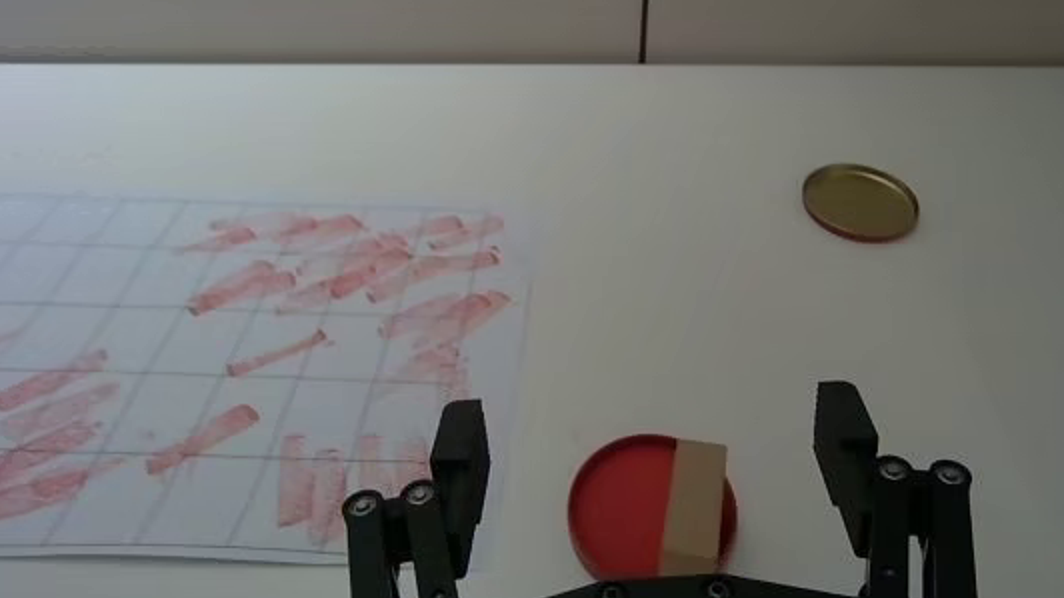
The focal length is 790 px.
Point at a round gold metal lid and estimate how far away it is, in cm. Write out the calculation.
Location: (861, 203)
Edges: (803, 204), (919, 204)
Span in the image = 919 - 803 = 116 px
Actual span ≈ 6.8 cm
Distance from the camera = focal length · actual span / span in the image = 790 · 6.8 / 116 = 46.3 cm
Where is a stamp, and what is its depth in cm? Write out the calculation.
Location: (691, 507)
Edges: (666, 506), (723, 512)
Span in the image = √((723 - 666)² + (512 - 506)²) = 57 px
Actual span ≈ 1.9 cm
Distance from the camera = focal length · actual span / span in the image = 790 · 1.9 / 57 = 26.3 cm
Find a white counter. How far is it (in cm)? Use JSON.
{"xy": [1031, 375], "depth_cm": 36.2}
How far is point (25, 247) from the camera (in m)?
0.390
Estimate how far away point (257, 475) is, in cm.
30.3
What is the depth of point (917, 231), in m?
0.437
